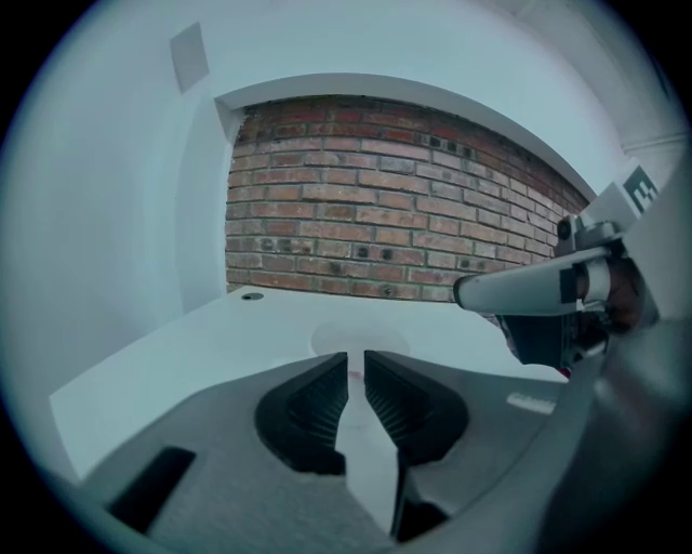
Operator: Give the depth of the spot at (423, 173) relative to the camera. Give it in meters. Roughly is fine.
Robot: Close to 0.45 metres.
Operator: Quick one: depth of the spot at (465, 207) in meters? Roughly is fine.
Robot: I'd estimate 0.46 metres.
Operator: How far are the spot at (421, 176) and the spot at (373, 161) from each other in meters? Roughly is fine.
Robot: Estimated: 0.16 metres.
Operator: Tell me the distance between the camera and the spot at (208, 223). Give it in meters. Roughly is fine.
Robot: Maybe 0.43 metres.
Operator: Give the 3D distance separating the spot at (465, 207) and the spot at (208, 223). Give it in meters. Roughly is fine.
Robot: Close to 0.86 metres.
